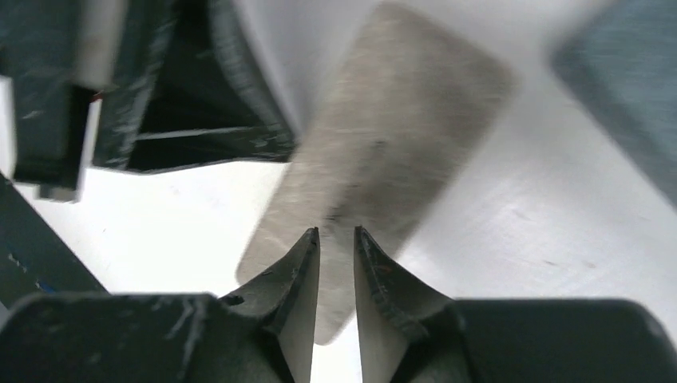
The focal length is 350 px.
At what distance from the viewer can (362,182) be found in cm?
15.1

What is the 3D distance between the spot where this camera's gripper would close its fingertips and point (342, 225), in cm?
0.9

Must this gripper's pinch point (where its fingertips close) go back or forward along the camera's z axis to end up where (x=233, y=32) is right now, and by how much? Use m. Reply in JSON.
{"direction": "back", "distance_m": 0.038}

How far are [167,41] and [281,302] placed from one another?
0.076 metres

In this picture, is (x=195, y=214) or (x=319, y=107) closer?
(x=319, y=107)

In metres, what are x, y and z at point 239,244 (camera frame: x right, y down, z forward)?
(-0.064, 0.036, 0.224)

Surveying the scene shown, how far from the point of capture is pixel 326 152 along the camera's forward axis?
0.497 ft

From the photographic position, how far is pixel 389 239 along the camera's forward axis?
15.7 centimetres

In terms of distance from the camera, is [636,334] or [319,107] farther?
[319,107]

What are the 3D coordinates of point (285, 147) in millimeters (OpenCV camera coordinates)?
(-24, -20, 160)

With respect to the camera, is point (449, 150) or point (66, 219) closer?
point (449, 150)

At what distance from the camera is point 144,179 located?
0.236m

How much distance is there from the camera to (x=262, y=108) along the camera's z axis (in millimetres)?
133

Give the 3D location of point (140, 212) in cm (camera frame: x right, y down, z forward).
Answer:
(-14.1, 1.7, 24.5)

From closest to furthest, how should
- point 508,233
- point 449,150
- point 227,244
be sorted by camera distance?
point 449,150
point 508,233
point 227,244

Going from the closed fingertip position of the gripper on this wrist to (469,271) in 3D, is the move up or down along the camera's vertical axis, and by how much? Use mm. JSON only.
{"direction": "down", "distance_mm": 26}

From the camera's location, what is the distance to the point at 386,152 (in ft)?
0.479

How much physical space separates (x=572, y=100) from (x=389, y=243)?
0.334 ft

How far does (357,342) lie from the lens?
213 mm

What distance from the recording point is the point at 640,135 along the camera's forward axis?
0.118 metres

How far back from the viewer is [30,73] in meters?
0.075

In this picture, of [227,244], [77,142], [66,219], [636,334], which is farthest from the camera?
[66,219]

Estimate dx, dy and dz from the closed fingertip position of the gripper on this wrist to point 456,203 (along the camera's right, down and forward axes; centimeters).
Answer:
(6.1, -1.1, 2.6)

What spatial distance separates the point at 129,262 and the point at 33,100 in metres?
0.214

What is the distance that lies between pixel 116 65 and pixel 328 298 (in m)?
0.129

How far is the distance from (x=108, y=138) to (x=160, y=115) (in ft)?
0.062

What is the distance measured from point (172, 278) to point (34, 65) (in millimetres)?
205
